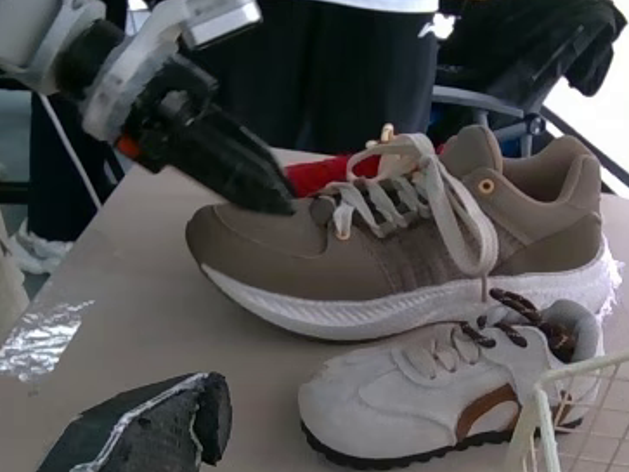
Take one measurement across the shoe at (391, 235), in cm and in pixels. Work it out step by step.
True span ≈ 25.4 cm
Opposite edges: (195, 259), (598, 211)
Apparent span = √((598 - 195)² + (259 - 211)²) = 406 px
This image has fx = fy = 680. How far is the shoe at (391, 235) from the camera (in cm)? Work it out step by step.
Distance from the camera = focal length · true span / apparent span = 680 · 25.4 / 406 = 42.5 cm
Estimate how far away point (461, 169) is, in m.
0.42
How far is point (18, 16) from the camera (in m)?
0.35
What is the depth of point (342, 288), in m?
0.40
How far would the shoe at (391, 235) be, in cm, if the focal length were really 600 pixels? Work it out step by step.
Distance from the camera = focal length · true span / apparent span = 600 · 25.4 / 406 = 37.5 cm
